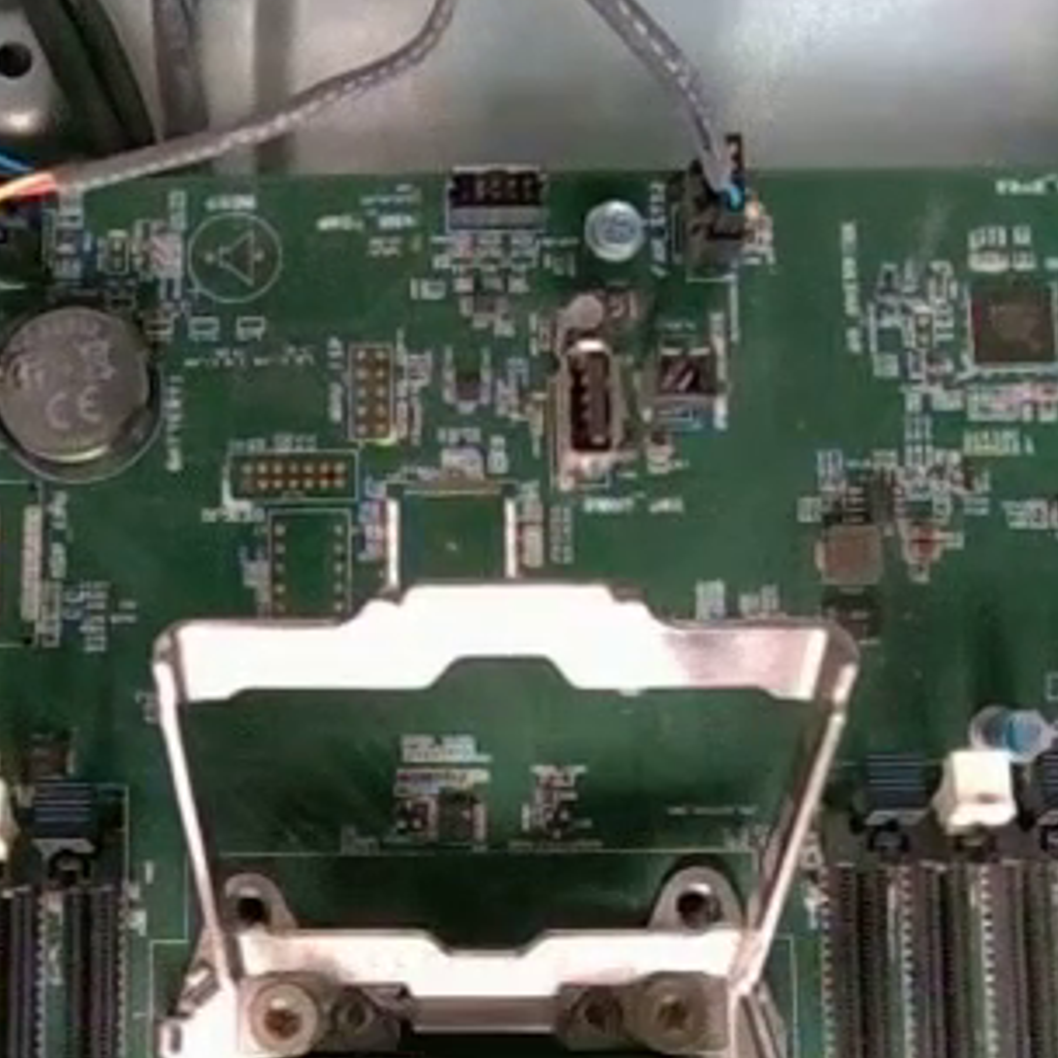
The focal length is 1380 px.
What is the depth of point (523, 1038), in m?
0.17
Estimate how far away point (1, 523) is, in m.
0.18
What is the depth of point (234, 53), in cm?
20.2
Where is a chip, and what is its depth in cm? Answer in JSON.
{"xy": [1011, 311], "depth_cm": 17.9}
